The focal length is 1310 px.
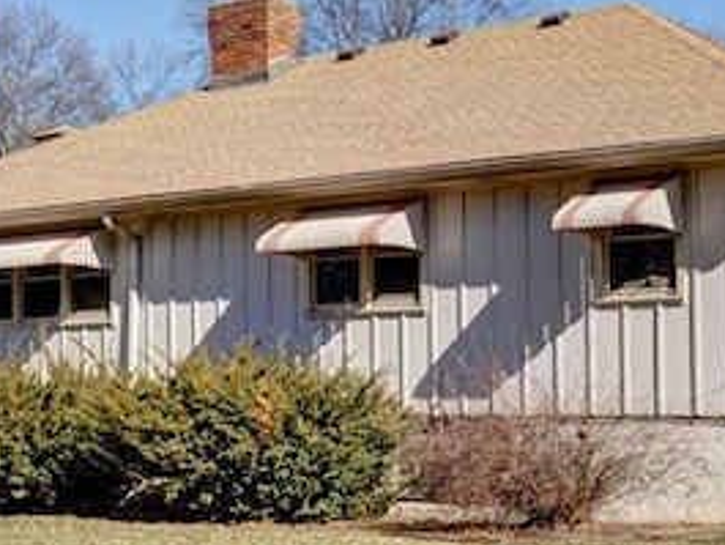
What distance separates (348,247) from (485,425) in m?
3.01

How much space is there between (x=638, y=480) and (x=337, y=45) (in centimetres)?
3171

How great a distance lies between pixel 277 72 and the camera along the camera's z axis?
19.6m

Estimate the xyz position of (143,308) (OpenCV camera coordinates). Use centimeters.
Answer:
(-264, 43, 1590)

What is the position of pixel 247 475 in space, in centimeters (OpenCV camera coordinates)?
(-110, 195, 1254)

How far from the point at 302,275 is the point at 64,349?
378 centimetres

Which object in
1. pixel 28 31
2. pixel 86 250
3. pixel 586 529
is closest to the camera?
pixel 586 529

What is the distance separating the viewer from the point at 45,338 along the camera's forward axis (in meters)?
16.9

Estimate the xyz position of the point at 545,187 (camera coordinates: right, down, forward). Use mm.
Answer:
(1840, -848, 13059)

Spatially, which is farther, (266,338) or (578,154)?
(266,338)

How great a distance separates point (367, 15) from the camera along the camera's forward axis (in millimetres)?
42592

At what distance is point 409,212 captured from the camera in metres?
13.6

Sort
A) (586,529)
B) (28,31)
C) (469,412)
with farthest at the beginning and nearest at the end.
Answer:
(28,31) > (469,412) > (586,529)

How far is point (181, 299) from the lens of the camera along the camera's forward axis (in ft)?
51.2

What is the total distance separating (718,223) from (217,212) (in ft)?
19.8

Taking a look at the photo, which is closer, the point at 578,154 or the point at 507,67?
the point at 578,154

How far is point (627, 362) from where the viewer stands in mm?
12409

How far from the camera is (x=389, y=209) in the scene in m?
13.7

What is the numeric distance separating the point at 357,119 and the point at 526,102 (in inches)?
93.5

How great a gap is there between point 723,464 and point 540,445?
1.94 meters

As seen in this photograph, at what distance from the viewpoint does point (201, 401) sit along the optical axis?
41.4 ft

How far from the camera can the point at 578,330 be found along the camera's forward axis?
500 inches
